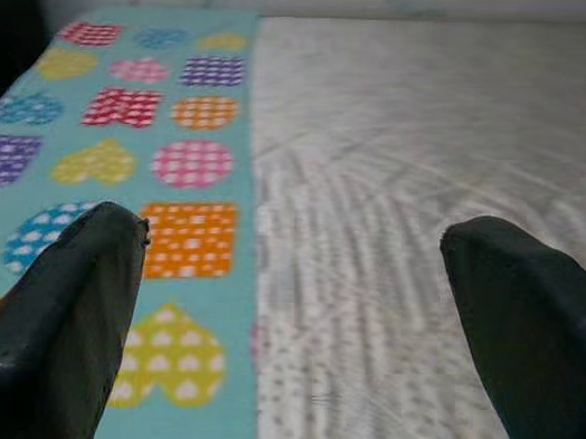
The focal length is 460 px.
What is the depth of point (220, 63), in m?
1.01
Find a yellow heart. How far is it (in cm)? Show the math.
Position in the image: (107, 162)
Edges: (57, 182), (131, 154)
Size in the image = √((131 − 57)² + (182 − 154)²) = 79 px
Actual size ≈ 12.1 cm
Distance from the camera = focal length × actual size ÷ size in the image = 460 × 12.1 ÷ 79 = 70.5 cm
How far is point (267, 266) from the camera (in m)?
0.57
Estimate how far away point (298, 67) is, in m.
1.02
